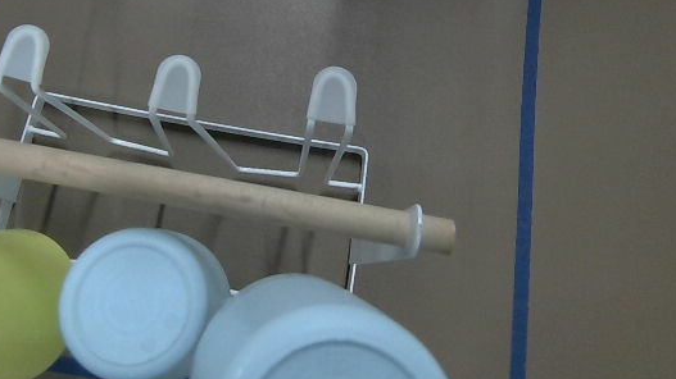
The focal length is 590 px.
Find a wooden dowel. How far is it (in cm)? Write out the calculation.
Pixel: (112, 176)
Edge pixels: (132, 196), (138, 164)
Span in the image = √((138 − 132)² + (196 − 164)²) = 33 px
Real span ≈ 1.2 cm
Depth = focal length × real span ÷ span in the image = 590 × 1.2 ÷ 33 = 21.5 cm
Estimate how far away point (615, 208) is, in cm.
40.3
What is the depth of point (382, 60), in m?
0.429
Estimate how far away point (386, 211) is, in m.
0.224
